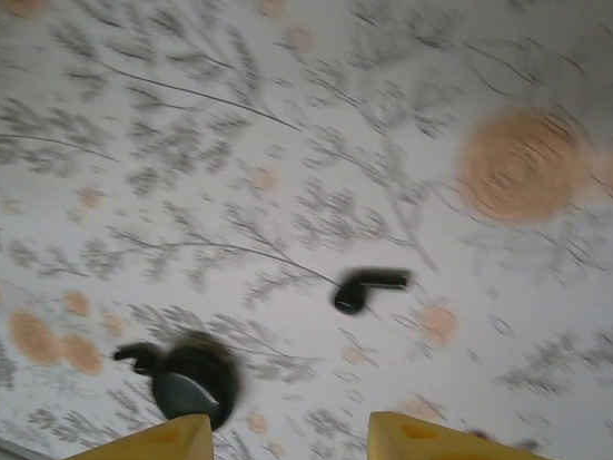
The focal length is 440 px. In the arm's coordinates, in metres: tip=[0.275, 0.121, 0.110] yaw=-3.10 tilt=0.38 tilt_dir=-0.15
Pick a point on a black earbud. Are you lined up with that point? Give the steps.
Black earbud: pixel (352, 292)
Where the gripper would land: (373, 270)
Offset right in the picture ≈ -0.008 m
Offset up in the picture ≈ -0.009 m
Picture right, in the arm's axes = (cos(yaw), sin(yaw)) = (cos(-3.10), sin(-3.10)) = (-0.999, -0.042)
Picture up, in the arm's axes = (-sin(yaw), cos(yaw)) = (0.042, -0.999)
Move = offset right × picture right + offset up × picture up = -0.008 × (-0.999, -0.042) + (-0.009) × (0.042, -0.999) = (0.008, 0.009) m
Target = tip + move = (0.275, 0.121) + (0.008, 0.009) = (0.283, 0.130) m
Length of the move = √(0.008² + 0.009²) = 0.012 m
Lined up (within 0.02 m)? 0.012 < 0.02, so yes
